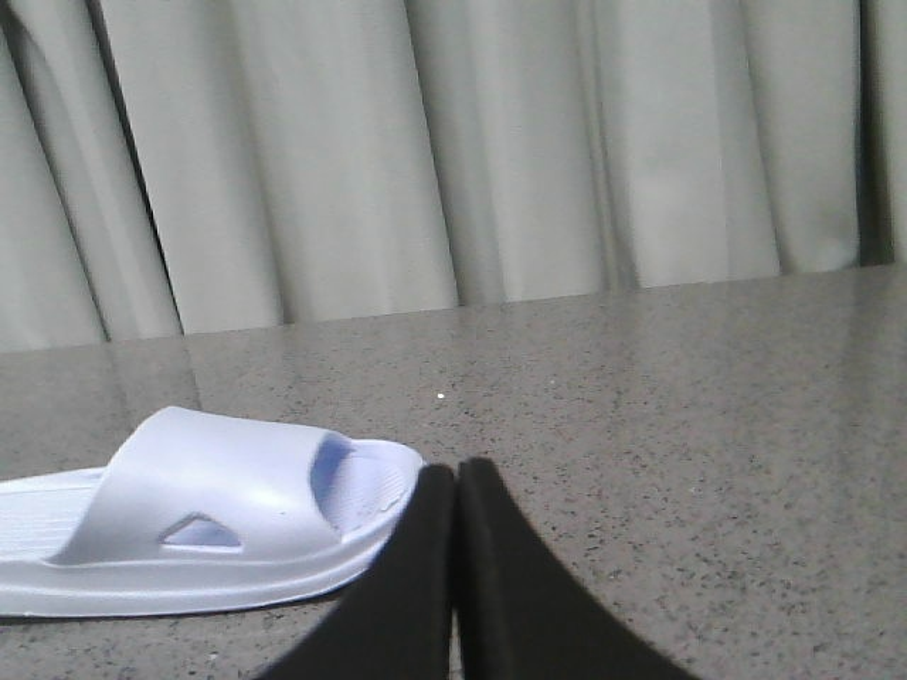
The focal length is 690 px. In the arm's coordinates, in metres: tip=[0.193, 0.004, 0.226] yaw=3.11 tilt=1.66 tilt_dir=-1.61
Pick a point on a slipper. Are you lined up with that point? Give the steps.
Slipper: at (216, 513)
Where the gripper would land if lowered straight down: below the image
Offset right in the image ≈ -0.102 m
Offset up in the image ≈ 0.136 m
Image right, in the arm's axes = (cos(yaw), sin(yaw)) = (cos(3.11), sin(3.11)) = (-1.000, 0.032)
Image up, in the arm's axes = (-sin(yaw), cos(yaw)) = (-0.032, -1.000)
Move = offset right * image right + offset up * image up = -0.102 * (-1.000, 0.032) + 0.136 * (-0.032, -1.000) = (0.098, -0.139) m
New position = tip + move = (0.193, 0.004) + (0.098, -0.139) = (0.291, -0.135) m
Distance to move = sqrt(0.098^2 + (-0.139)^2) = 0.170 m
Lined up (within 0.02 m)? 0.170 >= 0.02, so no
